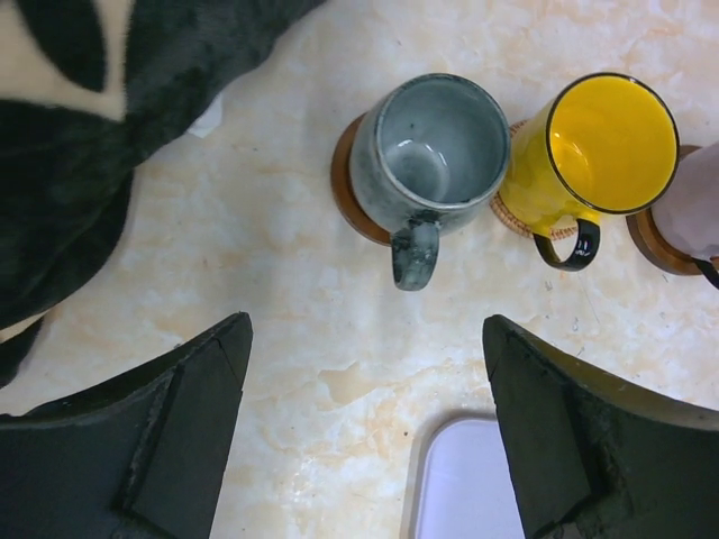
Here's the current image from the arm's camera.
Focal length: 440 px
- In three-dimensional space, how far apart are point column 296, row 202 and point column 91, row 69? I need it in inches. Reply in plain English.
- It's about 6.8 in.
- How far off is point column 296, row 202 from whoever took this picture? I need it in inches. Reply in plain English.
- Estimated at 12.9 in.
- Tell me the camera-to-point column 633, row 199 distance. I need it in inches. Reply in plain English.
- That's 10.9 in.
